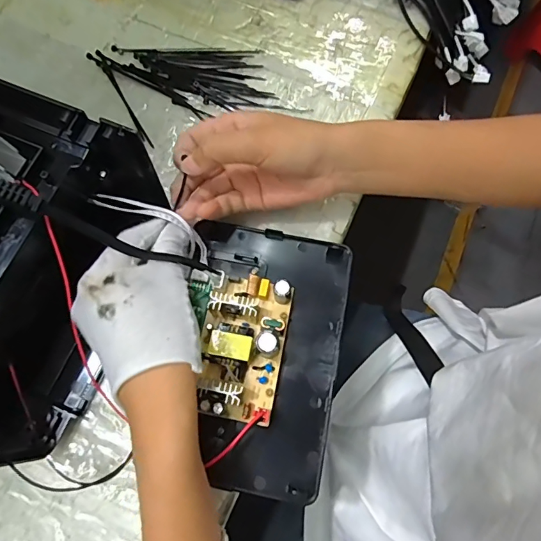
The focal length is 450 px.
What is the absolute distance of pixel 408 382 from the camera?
17.93 inches

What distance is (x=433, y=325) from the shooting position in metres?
0.51

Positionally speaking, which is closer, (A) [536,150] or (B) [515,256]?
(A) [536,150]

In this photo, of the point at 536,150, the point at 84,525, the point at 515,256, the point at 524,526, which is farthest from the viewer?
the point at 515,256

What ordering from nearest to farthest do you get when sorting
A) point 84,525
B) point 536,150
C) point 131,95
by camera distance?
1. point 84,525
2. point 536,150
3. point 131,95

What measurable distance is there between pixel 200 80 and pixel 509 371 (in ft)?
1.15

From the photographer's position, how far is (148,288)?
262 millimetres

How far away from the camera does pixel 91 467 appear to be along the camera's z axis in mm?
320

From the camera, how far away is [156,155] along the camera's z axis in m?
0.39

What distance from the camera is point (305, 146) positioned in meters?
0.31

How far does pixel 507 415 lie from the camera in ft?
0.92

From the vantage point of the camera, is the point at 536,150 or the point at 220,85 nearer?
the point at 536,150

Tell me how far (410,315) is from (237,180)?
1.019 ft

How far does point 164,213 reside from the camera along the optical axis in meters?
0.31

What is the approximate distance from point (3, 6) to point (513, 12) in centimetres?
50.9

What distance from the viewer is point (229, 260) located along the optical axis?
35.2 centimetres

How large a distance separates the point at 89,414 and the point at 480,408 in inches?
10.84

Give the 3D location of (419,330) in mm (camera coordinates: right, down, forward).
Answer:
(171, 69, 513)

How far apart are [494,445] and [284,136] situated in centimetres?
24.3

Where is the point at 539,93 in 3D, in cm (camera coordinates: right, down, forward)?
(79.0, -52.1, 131.9)

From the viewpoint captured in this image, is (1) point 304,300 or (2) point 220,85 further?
(2) point 220,85

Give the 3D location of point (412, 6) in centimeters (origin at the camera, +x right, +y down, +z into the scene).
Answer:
(13.8, -25.8, 43.7)

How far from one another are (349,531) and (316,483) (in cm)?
14.8
